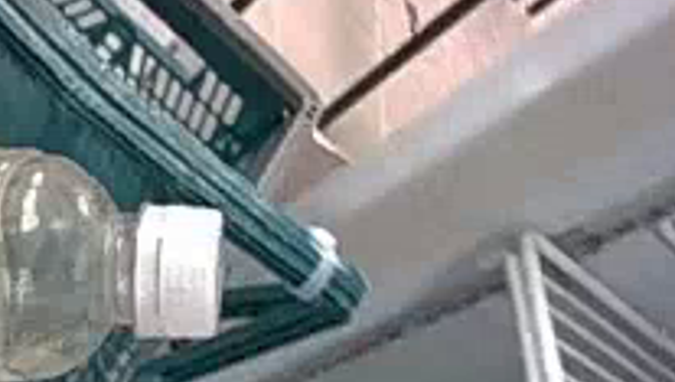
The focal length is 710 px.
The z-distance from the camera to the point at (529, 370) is 302 mm.
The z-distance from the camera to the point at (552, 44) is 306 mm.
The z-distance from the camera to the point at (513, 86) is 312 mm.
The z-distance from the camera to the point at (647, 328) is 408 mm.
